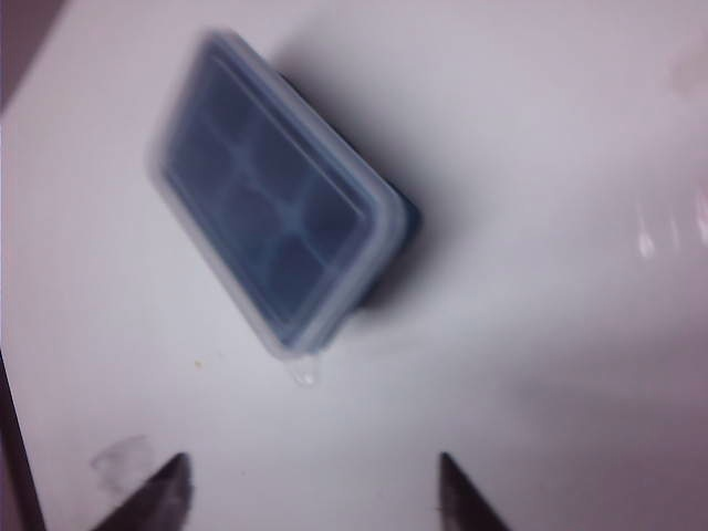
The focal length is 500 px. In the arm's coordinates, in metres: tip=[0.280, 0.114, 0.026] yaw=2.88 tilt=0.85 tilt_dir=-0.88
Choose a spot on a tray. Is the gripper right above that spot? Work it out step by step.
Tray: at (401, 225)
Spot straight below the gripper: (506, 372)
Error right in the image ~ -0.021 m
Error up in the image ~ 0.044 m
Image right, in the arm's axes = (cos(yaw), sin(yaw)) = (cos(2.88), sin(2.88)) = (-0.966, 0.259)
Image up, in the arm's axes = (-sin(yaw), cos(yaw)) = (-0.259, -0.966)
Move = error right * image right + error up * image up = -0.021 * (-0.966, 0.259) + 0.044 * (-0.259, -0.966) = (0.009, -0.048) m
New position = tip + move = (0.280, 0.114) + (0.009, -0.048) = (0.289, 0.066) m
Distance to move = sqrt(0.009**2 + (-0.048)**2) = 0.049 m
Lined up (within 0.02 m)? 0.049 >= 0.02, so no
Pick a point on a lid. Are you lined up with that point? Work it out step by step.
Lid: at (260, 232)
Spot straight below the gripper: (506, 372)
Error right in the image ~ -0.075 m
Error up in the image ~ 0.040 m
Image right, in the arm's axes = (cos(yaw), sin(yaw)) = (cos(2.88), sin(2.88)) = (-0.966, 0.259)
Image up, in the arm's axes = (-sin(yaw), cos(yaw)) = (-0.259, -0.966)
Move = error right * image right + error up * image up = -0.075 * (-0.966, 0.259) + 0.040 * (-0.259, -0.966) = (0.062, -0.058) m
New position = tip + move = (0.280, 0.114) + (0.062, -0.058) = (0.342, 0.056) m
Distance to move = sqrt(0.062**2 + (-0.058)**2) = 0.085 m
Lined up (within 0.02 m)? 0.085 >= 0.02, so no
